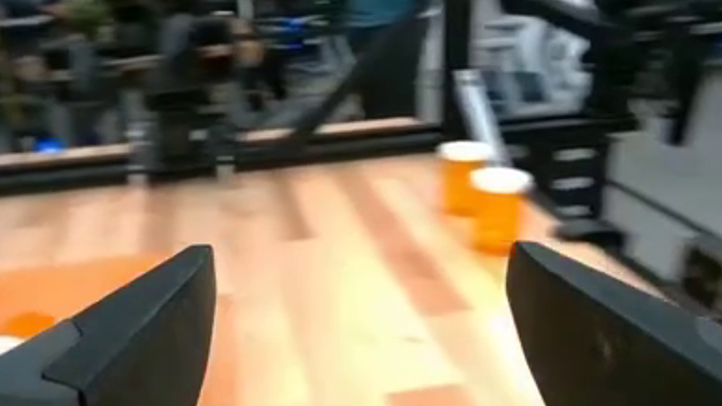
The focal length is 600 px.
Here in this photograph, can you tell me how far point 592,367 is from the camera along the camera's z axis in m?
0.08

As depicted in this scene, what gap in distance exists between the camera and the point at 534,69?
9.699 feet

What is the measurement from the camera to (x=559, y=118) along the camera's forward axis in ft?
2.97

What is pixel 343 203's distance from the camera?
25.98 inches

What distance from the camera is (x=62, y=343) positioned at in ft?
0.22

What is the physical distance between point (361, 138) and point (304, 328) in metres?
0.43

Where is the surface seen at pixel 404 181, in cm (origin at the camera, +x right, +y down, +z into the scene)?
(5.0, -2.6, 71.8)

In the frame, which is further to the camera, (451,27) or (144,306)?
(451,27)

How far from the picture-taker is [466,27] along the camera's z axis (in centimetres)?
75.4

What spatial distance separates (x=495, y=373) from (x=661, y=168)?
308.3 cm

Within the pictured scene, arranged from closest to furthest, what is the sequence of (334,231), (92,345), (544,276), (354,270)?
1. (92,345)
2. (544,276)
3. (354,270)
4. (334,231)

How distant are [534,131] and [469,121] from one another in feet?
0.40

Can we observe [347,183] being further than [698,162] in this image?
No

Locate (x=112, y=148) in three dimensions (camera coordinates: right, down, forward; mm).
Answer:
(-347, -76, 812)

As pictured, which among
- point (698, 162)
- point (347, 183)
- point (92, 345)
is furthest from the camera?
point (698, 162)

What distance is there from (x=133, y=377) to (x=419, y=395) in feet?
1.07

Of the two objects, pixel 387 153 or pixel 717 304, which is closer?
pixel 717 304

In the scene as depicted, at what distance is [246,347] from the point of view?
42.3cm

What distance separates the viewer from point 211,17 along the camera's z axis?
1.754 ft

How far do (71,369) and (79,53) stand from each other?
1.753ft

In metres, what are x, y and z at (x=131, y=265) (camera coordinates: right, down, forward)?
(-0.160, 0.043, 0.409)

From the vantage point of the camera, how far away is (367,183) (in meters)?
0.72

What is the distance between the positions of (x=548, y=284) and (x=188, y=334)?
0.179ft
